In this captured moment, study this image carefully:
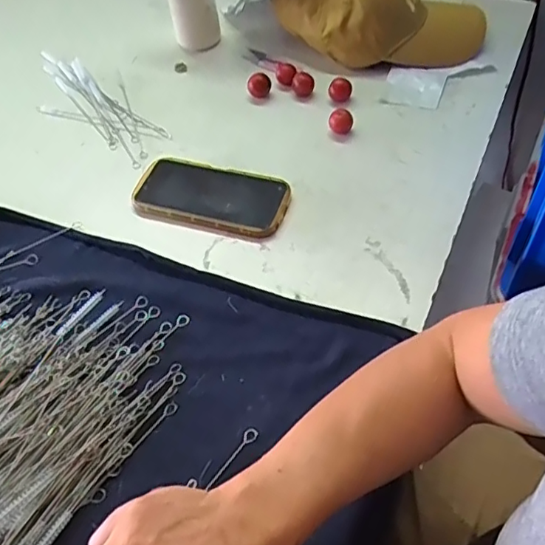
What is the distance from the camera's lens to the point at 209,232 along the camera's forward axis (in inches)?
23.25

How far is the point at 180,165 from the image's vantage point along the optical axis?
644 millimetres

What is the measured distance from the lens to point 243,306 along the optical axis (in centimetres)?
53.4

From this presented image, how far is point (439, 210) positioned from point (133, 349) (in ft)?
1.118

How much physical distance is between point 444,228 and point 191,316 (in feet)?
0.888

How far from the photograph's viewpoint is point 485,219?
1021 millimetres

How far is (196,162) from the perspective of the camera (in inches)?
25.29

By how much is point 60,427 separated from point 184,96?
0.443 m

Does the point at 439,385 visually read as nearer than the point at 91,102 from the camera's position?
Yes

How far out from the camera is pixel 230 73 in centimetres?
74.0

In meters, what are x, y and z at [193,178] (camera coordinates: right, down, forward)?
(-0.088, -0.105, 0.627)

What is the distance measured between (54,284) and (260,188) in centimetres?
23.6

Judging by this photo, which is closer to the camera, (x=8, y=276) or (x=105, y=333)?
(x=105, y=333)

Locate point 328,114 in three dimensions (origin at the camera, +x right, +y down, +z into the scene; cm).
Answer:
(6.8, -19.0, 67.6)

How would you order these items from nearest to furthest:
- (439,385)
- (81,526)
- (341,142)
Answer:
1. (439,385)
2. (81,526)
3. (341,142)

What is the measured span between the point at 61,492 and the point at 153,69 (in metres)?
0.556

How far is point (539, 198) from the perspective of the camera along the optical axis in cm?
54.3

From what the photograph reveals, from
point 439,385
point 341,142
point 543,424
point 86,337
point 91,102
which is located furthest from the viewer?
point 91,102

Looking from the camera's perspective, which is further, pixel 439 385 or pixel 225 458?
pixel 225 458

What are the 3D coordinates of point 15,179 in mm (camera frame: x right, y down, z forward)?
(-298, -108, 652)

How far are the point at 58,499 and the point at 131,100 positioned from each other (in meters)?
0.494

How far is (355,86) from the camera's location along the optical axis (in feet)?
2.299

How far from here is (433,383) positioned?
1.165 ft
